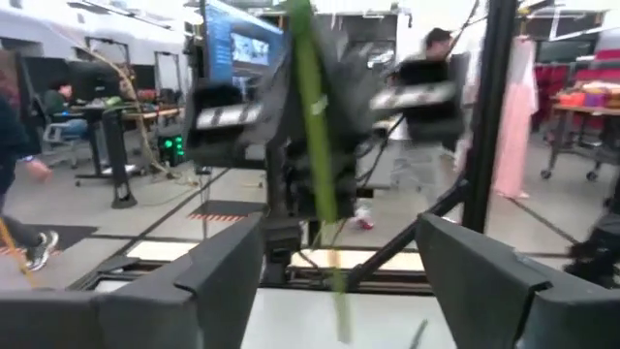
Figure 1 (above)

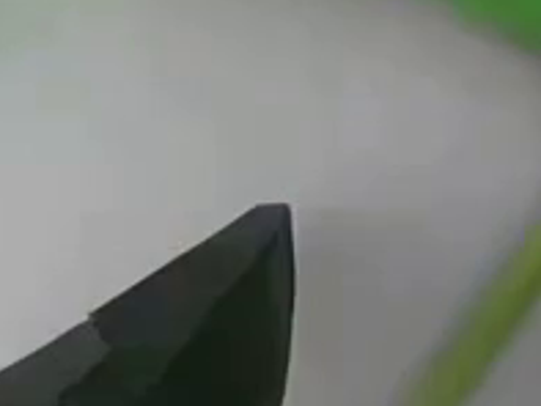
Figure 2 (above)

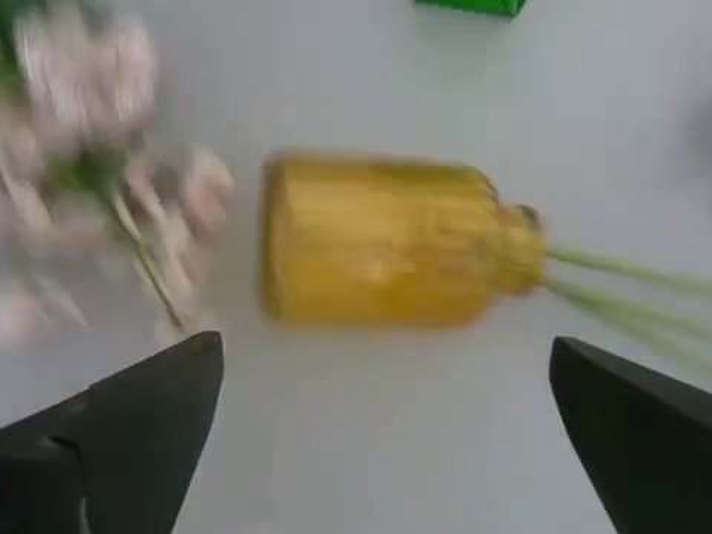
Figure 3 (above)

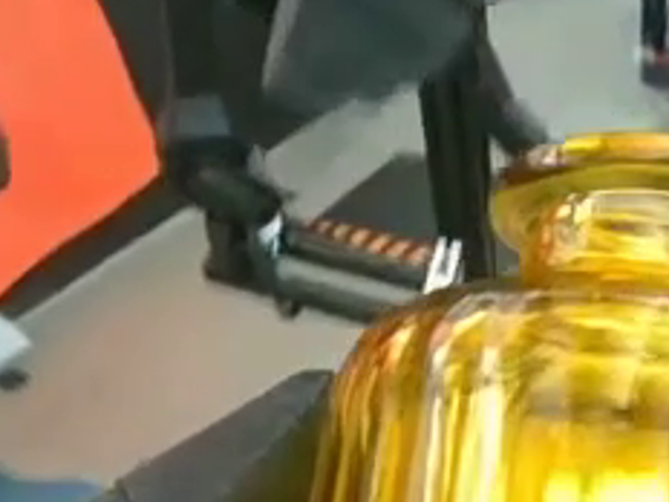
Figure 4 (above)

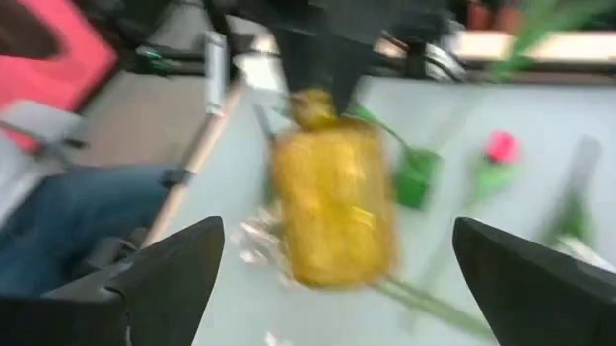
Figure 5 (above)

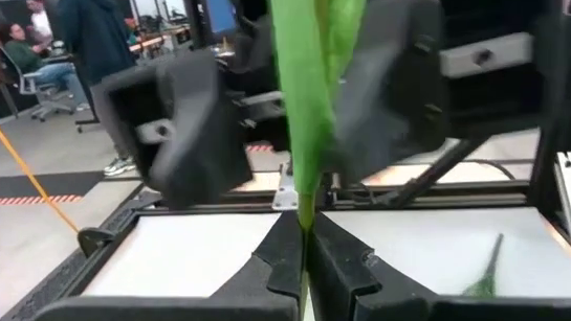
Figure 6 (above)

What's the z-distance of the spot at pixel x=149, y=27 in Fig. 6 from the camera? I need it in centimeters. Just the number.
486
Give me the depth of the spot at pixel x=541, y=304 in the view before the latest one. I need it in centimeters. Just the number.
7
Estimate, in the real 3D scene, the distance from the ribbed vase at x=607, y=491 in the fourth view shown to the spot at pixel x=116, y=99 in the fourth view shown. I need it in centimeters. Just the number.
255
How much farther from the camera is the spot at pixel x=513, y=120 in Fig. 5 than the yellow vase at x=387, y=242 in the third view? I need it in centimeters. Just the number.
36
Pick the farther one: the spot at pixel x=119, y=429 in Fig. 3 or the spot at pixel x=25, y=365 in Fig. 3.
spot at pixel x=25, y=365 in Fig. 3
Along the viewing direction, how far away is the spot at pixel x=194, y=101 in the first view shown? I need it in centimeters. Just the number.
22
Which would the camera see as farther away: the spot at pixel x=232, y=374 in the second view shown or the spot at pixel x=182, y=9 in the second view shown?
spot at pixel x=182, y=9 in the second view shown
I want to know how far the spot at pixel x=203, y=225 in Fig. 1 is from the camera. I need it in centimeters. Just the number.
286
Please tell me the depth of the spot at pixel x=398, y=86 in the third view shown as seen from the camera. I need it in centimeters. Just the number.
21
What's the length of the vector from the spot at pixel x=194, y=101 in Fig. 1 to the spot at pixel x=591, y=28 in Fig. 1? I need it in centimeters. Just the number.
653
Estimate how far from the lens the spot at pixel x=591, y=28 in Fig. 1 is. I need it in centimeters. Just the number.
466
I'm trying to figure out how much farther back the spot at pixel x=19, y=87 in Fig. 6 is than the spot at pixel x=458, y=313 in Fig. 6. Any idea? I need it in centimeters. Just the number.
476
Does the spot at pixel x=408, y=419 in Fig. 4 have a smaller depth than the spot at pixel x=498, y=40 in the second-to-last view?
Yep
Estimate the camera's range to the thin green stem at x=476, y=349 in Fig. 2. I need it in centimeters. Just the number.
11
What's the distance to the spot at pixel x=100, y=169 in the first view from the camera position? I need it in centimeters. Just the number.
400
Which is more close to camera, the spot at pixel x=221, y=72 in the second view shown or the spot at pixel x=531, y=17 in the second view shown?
spot at pixel x=531, y=17 in the second view shown
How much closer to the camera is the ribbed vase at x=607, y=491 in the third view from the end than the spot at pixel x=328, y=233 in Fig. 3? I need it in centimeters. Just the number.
8
